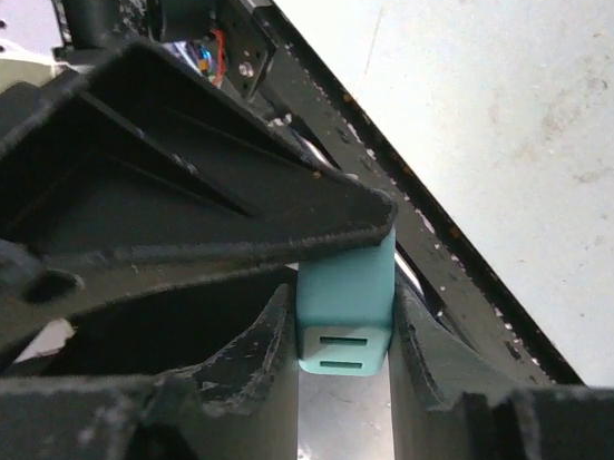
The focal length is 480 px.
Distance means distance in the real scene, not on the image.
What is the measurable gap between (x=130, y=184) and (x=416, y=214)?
304 millimetres

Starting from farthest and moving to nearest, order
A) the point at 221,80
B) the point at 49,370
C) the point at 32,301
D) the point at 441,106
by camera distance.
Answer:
the point at 221,80
the point at 441,106
the point at 49,370
the point at 32,301

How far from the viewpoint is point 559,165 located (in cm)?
29.2

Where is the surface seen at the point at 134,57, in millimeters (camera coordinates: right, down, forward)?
(-42, -43, 122)

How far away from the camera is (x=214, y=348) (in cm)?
15.4

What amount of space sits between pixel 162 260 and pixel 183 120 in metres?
0.04

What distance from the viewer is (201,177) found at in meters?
0.12

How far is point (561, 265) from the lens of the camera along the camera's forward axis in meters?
0.31

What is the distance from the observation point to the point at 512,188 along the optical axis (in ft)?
1.05

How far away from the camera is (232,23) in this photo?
0.46 metres

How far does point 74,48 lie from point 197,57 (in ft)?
0.47

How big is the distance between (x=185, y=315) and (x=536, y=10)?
0.849 ft

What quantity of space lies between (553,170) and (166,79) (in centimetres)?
25.8

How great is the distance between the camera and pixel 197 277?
0.11m

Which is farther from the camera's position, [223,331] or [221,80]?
[221,80]

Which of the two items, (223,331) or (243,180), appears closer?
(243,180)

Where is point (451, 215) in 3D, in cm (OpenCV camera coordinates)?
(11.4, -1.1, 36.7)

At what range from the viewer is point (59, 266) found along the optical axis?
0.09 metres

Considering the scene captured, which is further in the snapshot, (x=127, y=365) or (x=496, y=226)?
(x=496, y=226)

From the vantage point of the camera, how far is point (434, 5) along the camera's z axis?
0.32 metres

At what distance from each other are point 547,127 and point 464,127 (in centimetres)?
5.9

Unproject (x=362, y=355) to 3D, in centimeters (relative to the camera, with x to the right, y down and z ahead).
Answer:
(1.6, 3.5, 13.1)

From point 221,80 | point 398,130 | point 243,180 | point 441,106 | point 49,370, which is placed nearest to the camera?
point 243,180
